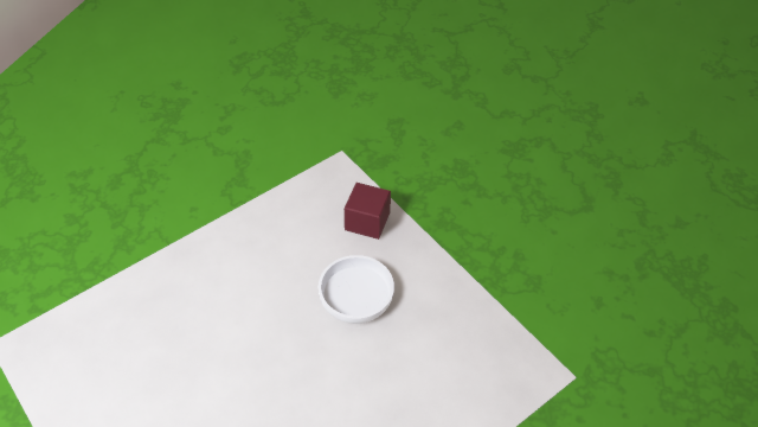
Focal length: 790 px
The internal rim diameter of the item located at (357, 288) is 2 inches.
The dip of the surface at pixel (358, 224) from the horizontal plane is 90 degrees.
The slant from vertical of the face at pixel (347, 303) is 90 degrees.
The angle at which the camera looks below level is 51 degrees.
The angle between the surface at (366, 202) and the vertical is 90 degrees.
